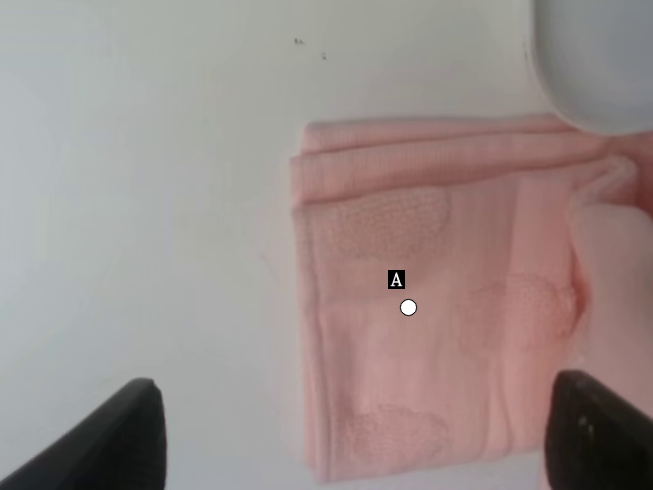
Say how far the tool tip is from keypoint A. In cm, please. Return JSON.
{"result_cm": 9.0}
